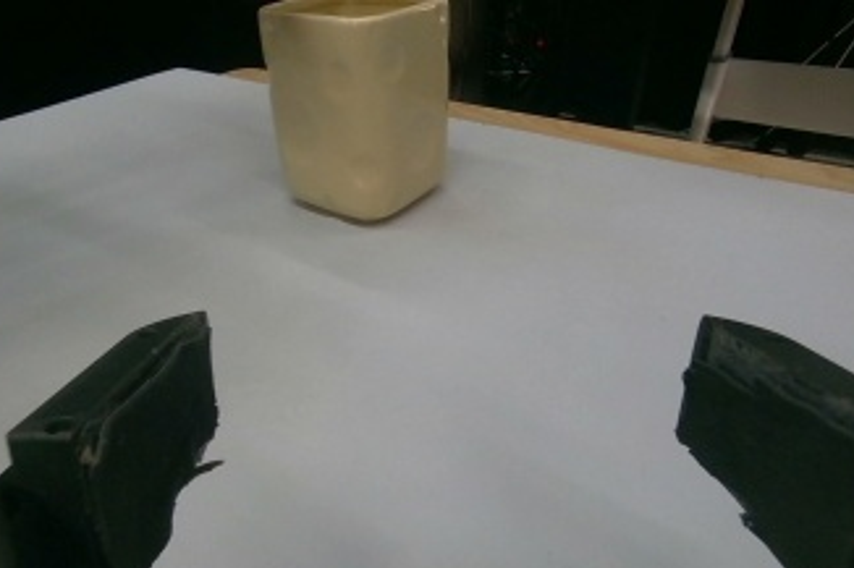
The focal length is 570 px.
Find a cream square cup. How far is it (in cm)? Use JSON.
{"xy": [354, 51], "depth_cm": 27.0}
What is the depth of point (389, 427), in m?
0.211
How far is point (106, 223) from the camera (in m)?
0.352
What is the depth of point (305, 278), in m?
0.292
